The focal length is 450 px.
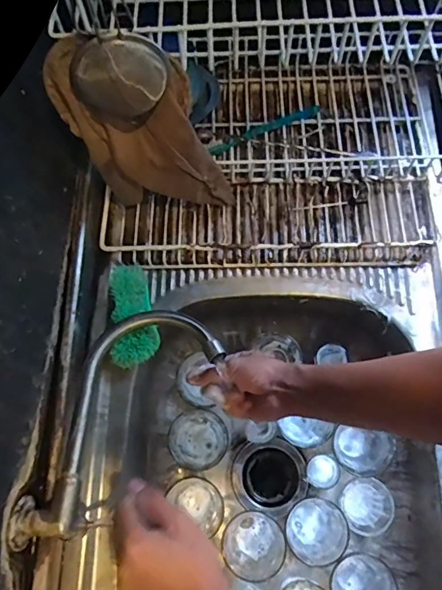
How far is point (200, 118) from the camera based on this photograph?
26.34 inches

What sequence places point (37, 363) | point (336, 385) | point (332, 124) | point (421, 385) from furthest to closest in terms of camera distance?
point (332, 124) → point (37, 363) → point (336, 385) → point (421, 385)

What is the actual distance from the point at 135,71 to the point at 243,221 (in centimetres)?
26.0

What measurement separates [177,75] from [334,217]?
28.9 centimetres

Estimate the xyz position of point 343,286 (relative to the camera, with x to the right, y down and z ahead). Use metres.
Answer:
(0.163, -0.011, 0.606)

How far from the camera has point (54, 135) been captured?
0.529 meters

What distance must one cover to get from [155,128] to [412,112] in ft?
1.333

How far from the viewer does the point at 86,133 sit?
474 millimetres

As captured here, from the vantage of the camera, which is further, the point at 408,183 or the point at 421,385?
the point at 408,183

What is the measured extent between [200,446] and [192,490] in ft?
0.195

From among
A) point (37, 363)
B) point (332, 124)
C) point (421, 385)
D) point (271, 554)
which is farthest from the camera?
point (332, 124)

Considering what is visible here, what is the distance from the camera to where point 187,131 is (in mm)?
492

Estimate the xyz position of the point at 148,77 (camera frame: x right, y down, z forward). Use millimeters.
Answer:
(-68, -205, 429)

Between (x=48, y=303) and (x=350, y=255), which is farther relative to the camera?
(x=350, y=255)

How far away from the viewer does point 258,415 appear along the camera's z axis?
1.718 ft

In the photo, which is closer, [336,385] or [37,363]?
[336,385]

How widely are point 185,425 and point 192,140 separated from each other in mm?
393

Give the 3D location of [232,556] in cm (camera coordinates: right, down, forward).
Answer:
(1.5, 33.7, 58.7)

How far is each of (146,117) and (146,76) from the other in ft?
0.161

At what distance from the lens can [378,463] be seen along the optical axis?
62.6cm

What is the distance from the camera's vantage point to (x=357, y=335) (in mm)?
677

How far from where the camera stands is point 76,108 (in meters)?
0.451

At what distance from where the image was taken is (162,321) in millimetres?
547
